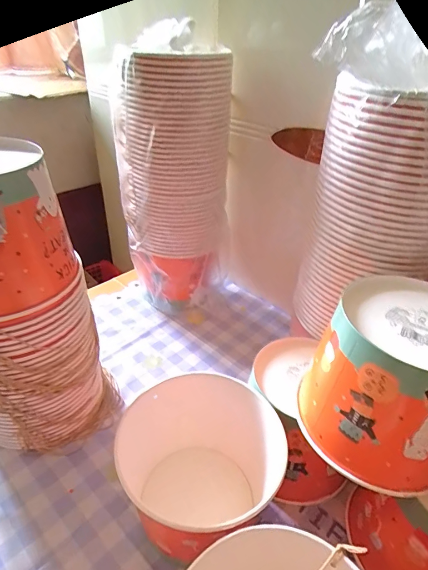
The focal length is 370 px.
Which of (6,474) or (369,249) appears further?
(6,474)

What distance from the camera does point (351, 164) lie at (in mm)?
373

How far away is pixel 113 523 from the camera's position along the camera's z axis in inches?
16.42

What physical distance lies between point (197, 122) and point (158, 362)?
0.388m

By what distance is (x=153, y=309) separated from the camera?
2.427 feet

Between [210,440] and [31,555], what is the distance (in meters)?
0.220

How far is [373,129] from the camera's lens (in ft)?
1.135

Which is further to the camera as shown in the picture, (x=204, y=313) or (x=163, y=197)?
(x=204, y=313)

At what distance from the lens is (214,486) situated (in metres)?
0.472

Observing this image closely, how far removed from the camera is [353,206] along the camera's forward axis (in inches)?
15.23

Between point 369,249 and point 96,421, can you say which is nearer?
point 369,249

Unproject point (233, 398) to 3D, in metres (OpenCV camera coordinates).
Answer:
(0.024, 0.137, 0.450)

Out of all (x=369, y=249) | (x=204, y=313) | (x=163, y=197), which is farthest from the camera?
(x=204, y=313)

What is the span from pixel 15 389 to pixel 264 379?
0.286 m

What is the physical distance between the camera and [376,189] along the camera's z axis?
1.201ft

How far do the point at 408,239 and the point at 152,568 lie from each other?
1.417ft

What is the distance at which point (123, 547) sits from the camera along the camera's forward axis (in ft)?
1.315

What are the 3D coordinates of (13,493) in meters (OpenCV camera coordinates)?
(-0.235, 0.244, 0.438)

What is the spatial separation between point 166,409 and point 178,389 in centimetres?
3.0

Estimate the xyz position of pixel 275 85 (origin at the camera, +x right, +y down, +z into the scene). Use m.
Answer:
(0.138, -0.444, 0.833)

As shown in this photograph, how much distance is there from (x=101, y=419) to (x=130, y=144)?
40.7 cm

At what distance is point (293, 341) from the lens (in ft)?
1.596

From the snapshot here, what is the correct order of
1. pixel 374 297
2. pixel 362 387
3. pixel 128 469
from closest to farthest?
1. pixel 362 387
2. pixel 374 297
3. pixel 128 469
